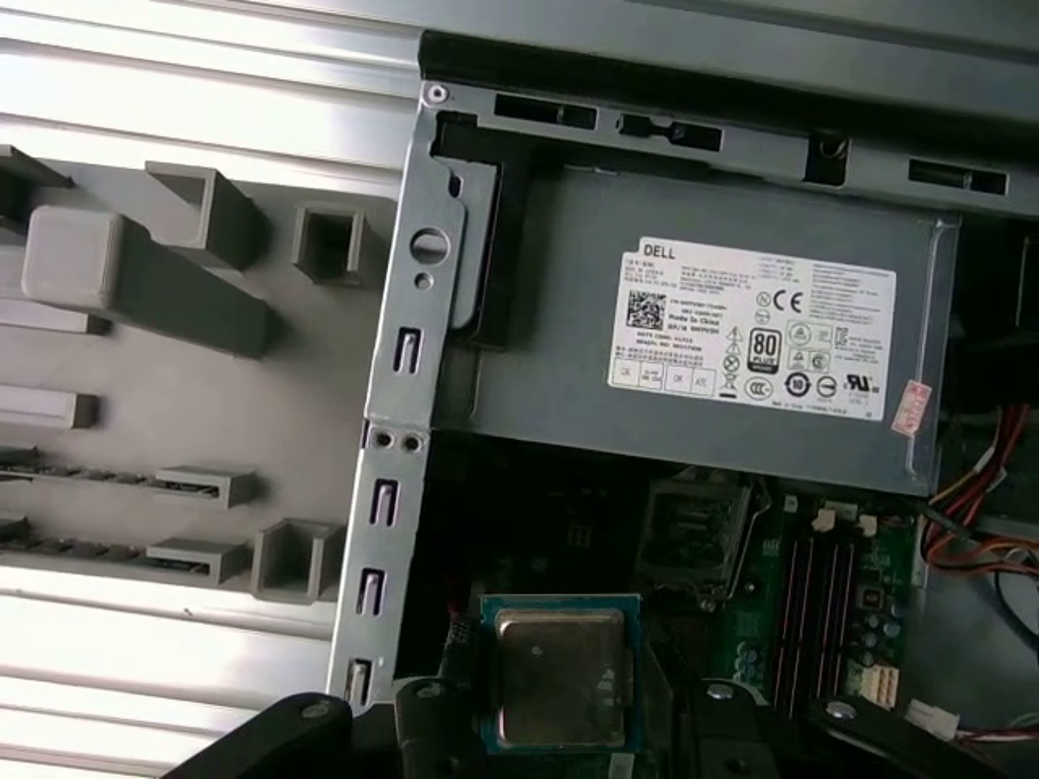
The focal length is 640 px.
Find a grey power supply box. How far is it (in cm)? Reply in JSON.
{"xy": [723, 323], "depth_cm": 17.6}
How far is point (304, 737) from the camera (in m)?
0.10
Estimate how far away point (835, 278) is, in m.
0.18
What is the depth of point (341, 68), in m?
0.34
